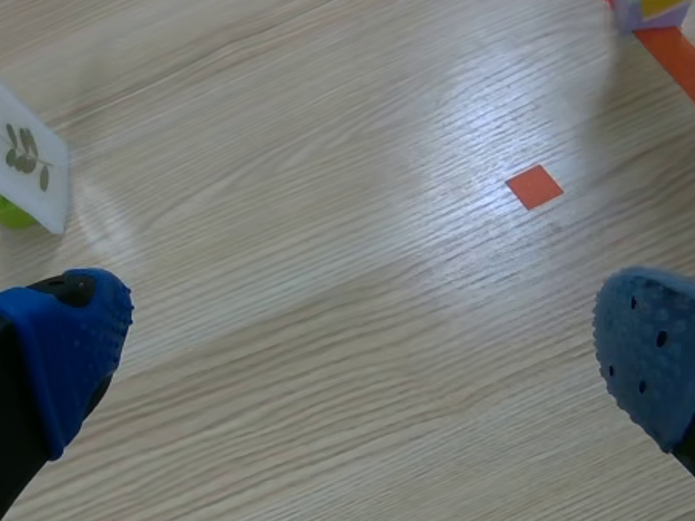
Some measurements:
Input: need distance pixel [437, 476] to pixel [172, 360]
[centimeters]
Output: It comes to 14.1 cm.
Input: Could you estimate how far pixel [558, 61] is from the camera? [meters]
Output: Around 0.335 m.
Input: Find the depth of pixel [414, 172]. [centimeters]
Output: The depth is 32.4 cm.
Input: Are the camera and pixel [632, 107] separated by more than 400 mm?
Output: No
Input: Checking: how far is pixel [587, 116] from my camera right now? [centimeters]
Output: Depth: 32.0 cm.
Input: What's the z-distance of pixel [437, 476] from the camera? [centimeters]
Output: 26.7 cm or so.
